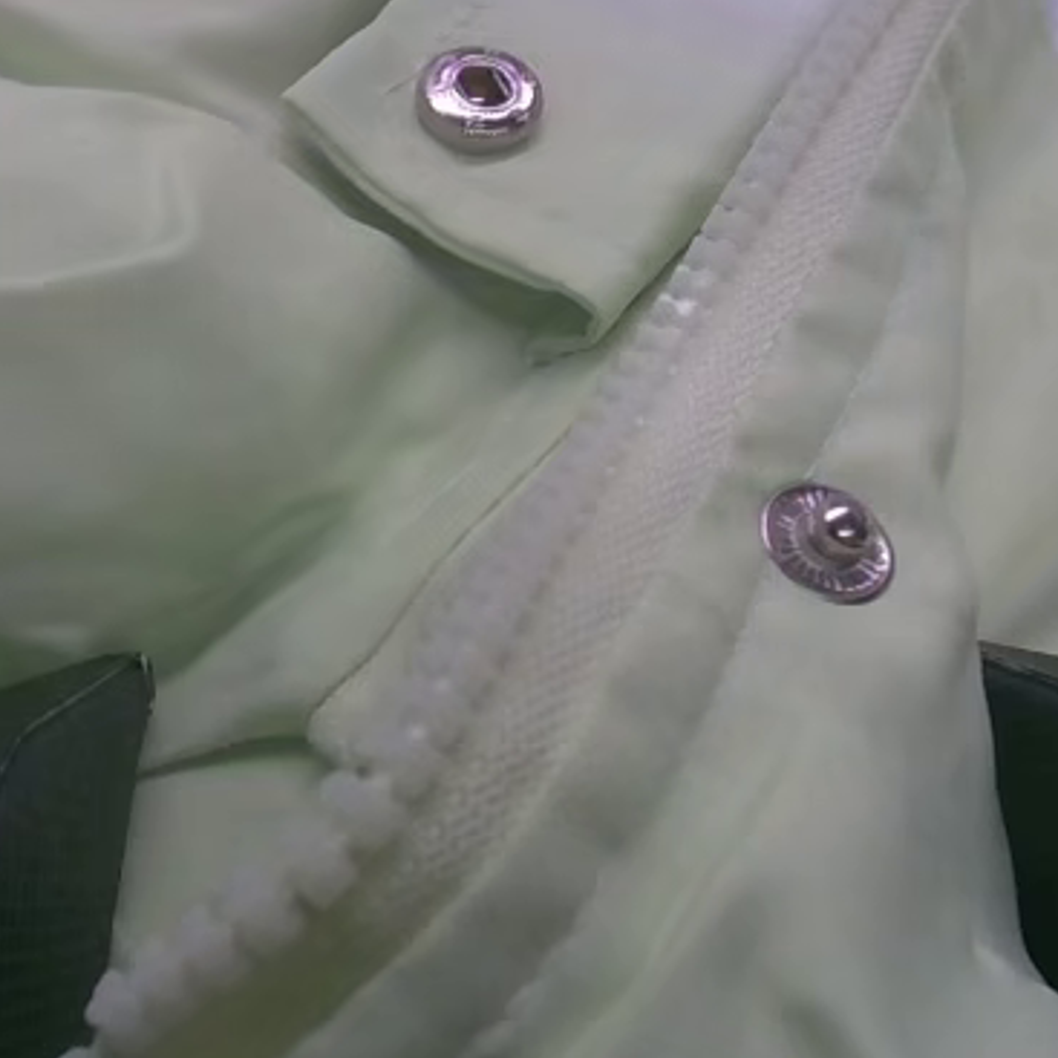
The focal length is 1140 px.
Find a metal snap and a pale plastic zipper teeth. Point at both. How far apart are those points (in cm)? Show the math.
Metal snap: at (834, 537), depth ≈ 8.1 cm
Pale plastic zipper teeth: at (488, 601), depth ≈ 7.7 cm
Gap across the image ≈ 2.5 cm
Depth gap = 8.1 − 7.7 = 0.4 cm
Total distance = √(gap across the image² + depth gap²) = √(2.5² + 0.4²) = 2.5 cm
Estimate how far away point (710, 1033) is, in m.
0.065
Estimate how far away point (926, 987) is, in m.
0.071
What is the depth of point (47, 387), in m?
0.085
